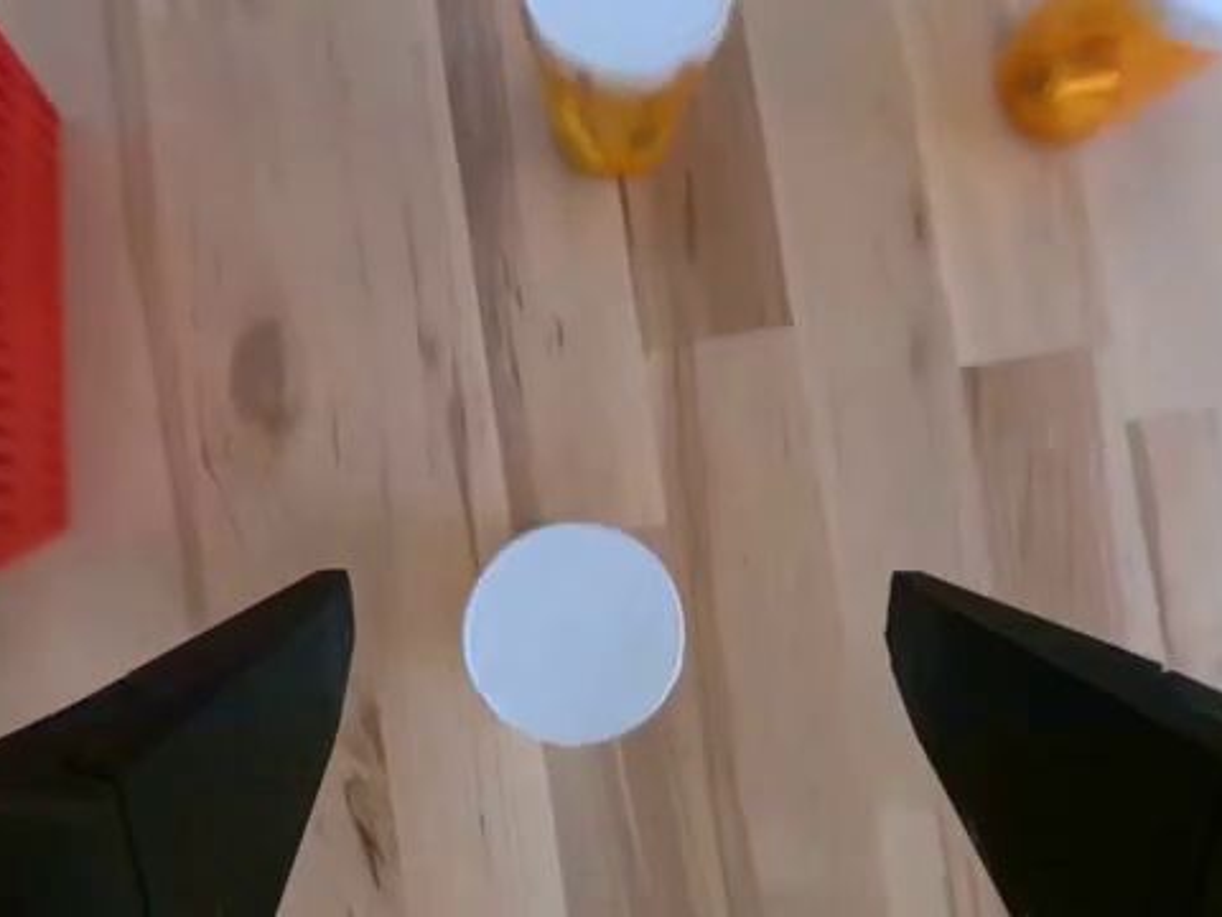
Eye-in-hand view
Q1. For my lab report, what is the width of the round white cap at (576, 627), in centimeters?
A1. 4.4

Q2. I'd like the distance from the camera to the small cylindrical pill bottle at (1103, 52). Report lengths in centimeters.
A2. 19.8

